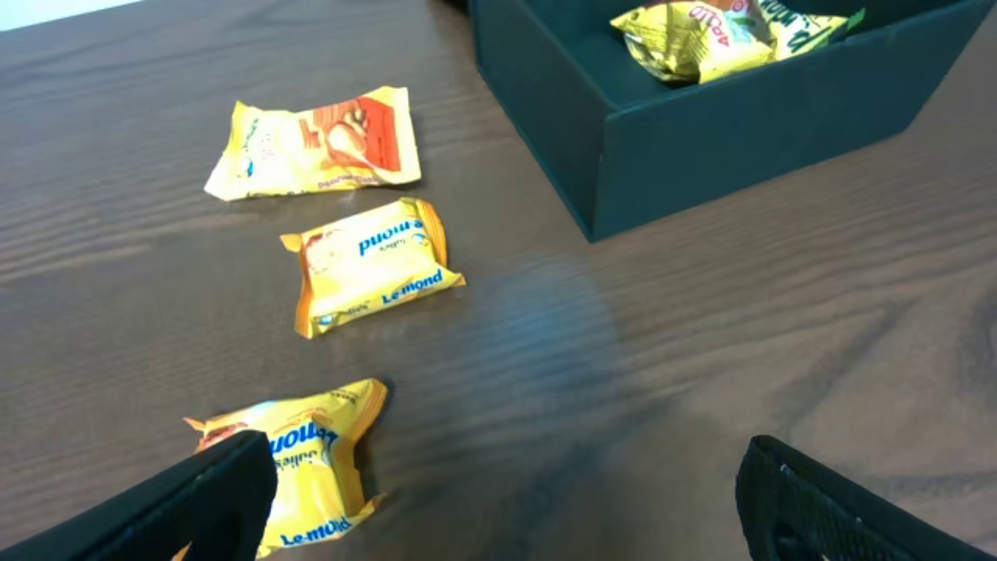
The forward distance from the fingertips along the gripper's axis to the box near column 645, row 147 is 152 millimeters.
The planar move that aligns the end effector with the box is 63 millimeters to the right and 28 millimeters up.
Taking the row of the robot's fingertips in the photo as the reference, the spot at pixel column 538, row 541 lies below it.
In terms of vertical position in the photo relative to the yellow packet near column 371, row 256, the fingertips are further down.
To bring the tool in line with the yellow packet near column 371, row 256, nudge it left.
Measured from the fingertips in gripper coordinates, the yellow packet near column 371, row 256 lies 61 millimeters to the left, 22 millimeters down and 149 millimeters forward.
